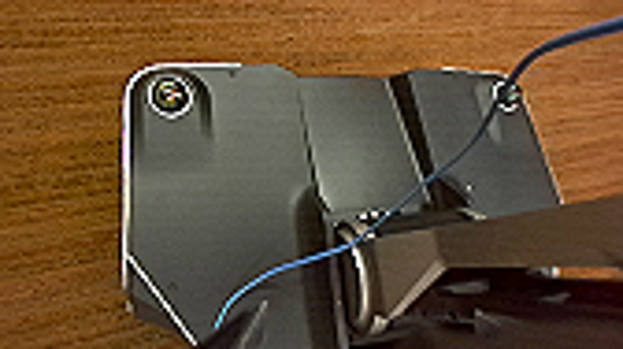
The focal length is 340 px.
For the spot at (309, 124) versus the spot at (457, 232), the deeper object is the spot at (309, 124).
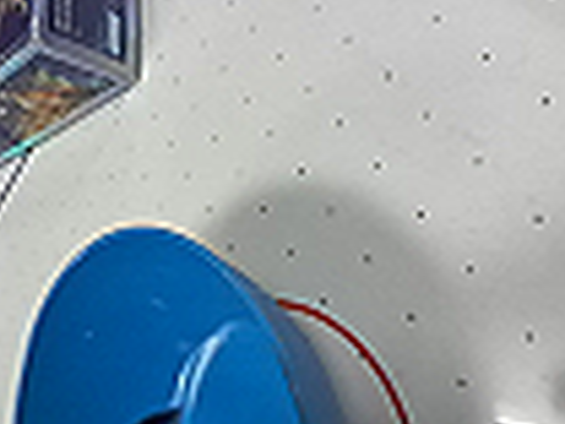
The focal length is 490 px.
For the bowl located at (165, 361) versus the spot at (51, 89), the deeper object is the spot at (51, 89).
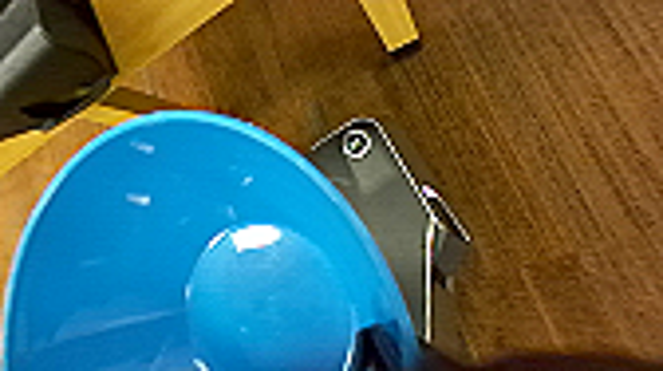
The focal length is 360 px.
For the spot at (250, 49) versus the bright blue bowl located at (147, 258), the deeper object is the spot at (250, 49).
